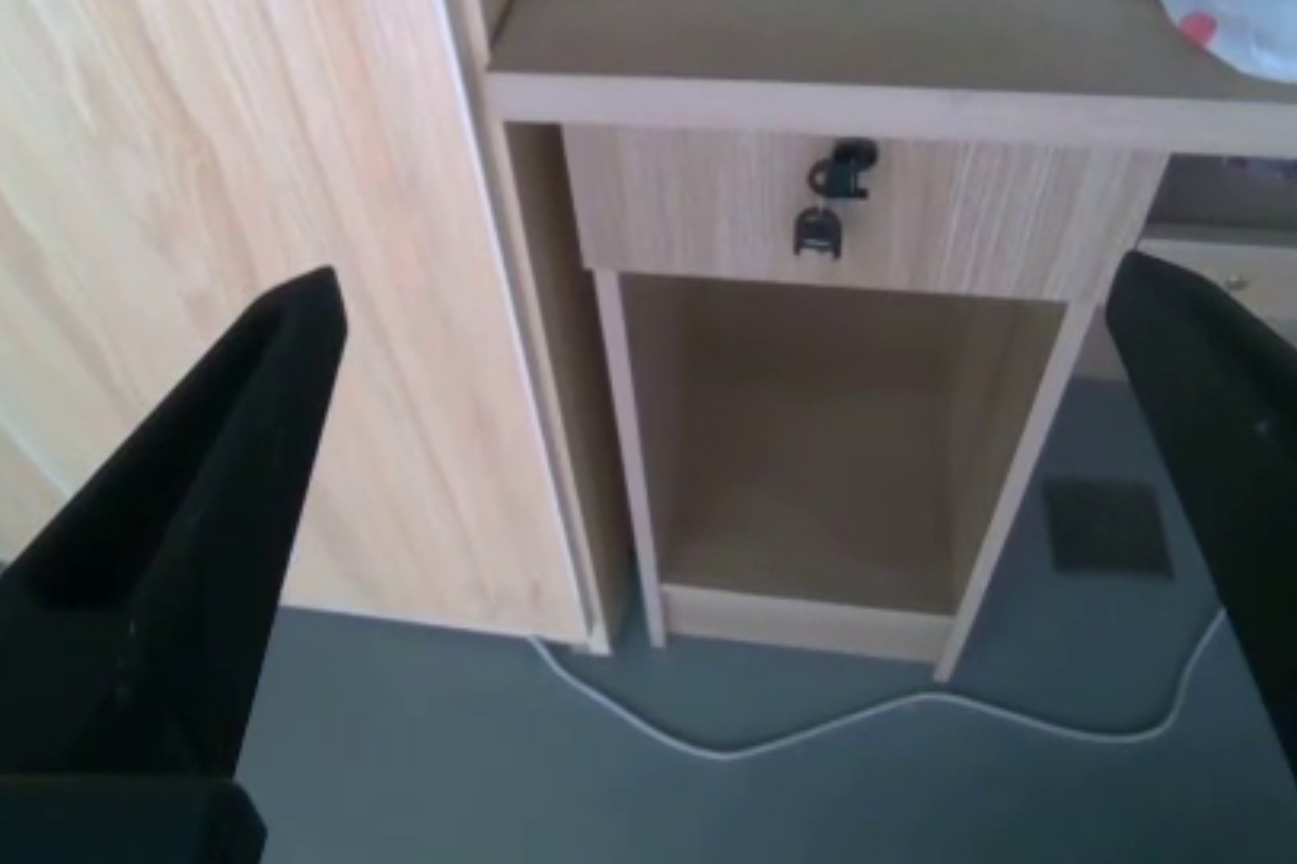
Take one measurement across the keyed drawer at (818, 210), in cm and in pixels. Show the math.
True size ≈ 28.0 cm
Endpoints: (574, 198), (1138, 227)
Apparent size = sqrt((1138 - 574)^2 + (227 - 198)^2) = 565 px
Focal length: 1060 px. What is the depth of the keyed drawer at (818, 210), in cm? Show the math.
Distance from the camera = focal length * true size / apparent size = 1060 * 28.0 / 565 = 52.5 cm
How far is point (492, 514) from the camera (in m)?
0.783
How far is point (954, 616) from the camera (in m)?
0.885
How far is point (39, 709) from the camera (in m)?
0.076
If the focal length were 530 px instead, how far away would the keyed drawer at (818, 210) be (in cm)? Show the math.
Distance from the camera = focal length * true size / apparent size = 530 * 28.0 / 565 = 26.3 cm
